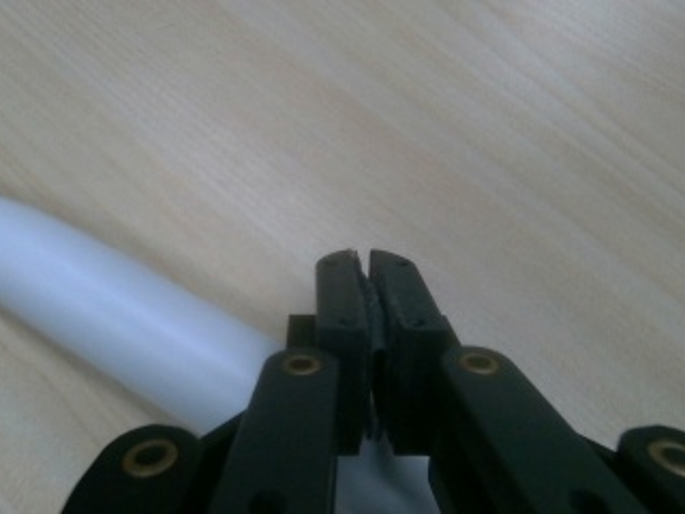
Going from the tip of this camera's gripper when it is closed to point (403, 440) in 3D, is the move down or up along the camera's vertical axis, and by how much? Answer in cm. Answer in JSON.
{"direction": "down", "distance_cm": 2.2}

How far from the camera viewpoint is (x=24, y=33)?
0.145m

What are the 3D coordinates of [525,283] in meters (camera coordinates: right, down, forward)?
(0.052, 0.008, 0.134)

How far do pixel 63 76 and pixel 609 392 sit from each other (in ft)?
0.607

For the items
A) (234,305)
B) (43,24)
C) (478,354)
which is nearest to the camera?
(478,354)

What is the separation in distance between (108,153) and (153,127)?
15mm

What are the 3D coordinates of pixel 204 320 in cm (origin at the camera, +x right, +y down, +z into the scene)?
(-2.9, 1.3, 9.7)

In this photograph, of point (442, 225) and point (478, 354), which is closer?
point (478, 354)

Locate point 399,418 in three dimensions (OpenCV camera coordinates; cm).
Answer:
(0.9, 2.7, 7.9)

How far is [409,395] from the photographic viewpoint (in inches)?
3.08

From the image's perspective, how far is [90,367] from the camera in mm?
116

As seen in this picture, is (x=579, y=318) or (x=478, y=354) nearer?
(x=478, y=354)

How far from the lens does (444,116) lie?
0.149 m

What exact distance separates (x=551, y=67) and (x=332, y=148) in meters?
0.081

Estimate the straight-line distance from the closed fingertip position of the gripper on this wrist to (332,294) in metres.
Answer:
0.026

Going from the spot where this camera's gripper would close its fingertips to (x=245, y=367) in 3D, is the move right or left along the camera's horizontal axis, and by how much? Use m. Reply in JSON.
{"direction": "left", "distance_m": 0.021}

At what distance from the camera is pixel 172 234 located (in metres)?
0.129

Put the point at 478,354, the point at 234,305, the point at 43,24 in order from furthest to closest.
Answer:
the point at 43,24 → the point at 234,305 → the point at 478,354

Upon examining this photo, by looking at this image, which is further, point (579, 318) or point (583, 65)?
point (583, 65)

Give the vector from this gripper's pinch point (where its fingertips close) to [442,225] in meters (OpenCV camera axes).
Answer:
(0.026, -0.018, 0.025)

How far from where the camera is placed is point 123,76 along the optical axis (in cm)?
14.3

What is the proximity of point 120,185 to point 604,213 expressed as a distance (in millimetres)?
144

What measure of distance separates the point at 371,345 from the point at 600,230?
0.313 feet

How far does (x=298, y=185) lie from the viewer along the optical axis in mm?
137

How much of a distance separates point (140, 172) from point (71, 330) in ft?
0.162

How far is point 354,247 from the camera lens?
13.3 cm

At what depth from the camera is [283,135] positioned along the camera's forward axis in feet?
0.464
